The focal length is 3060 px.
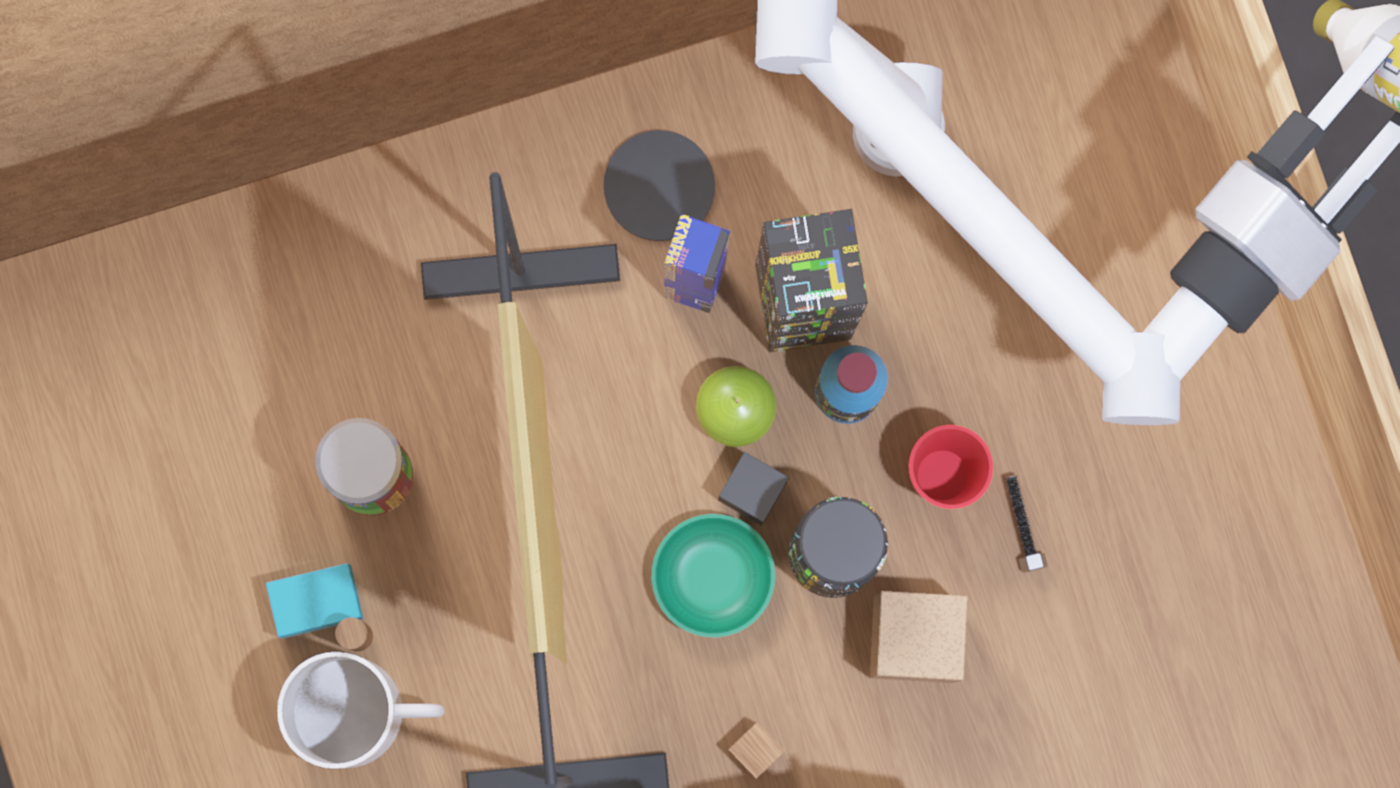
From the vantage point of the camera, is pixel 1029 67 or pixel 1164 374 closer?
pixel 1164 374

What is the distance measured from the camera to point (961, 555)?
2.464 metres

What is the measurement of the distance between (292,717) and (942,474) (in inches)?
21.85

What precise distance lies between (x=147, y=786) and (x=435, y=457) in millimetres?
347

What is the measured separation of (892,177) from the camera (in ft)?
8.204

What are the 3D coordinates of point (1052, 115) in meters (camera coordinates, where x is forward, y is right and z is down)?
(2.509, 0.289, -0.229)

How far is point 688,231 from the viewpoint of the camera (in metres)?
2.312

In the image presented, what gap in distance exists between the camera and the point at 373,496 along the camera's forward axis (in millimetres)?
2342

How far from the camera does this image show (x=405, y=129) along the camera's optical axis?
307.5cm

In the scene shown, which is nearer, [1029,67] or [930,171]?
[930,171]

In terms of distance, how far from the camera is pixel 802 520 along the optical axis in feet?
7.682

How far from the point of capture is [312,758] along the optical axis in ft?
7.748

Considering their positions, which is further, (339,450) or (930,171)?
(339,450)

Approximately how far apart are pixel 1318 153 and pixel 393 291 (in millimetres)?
1214

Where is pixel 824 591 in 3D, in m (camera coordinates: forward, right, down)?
(2.389, 0.097, 0.154)

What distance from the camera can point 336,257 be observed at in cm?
248.6

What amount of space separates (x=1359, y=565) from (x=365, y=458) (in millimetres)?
804
